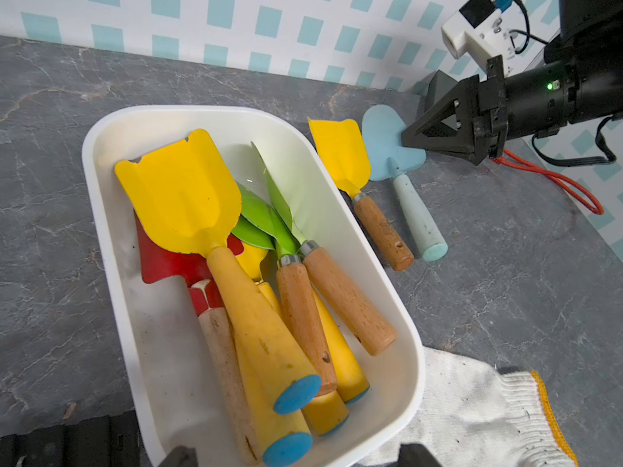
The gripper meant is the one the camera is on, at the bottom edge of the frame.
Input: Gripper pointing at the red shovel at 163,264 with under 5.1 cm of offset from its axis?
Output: Nope
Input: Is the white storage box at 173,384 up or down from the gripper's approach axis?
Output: Shift down.
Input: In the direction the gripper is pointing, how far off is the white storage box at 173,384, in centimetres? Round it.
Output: About 10 cm.
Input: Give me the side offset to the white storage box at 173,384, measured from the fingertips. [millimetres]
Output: My estimate is 76 mm to the left.
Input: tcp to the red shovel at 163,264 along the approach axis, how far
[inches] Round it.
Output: Around 5 in forward.
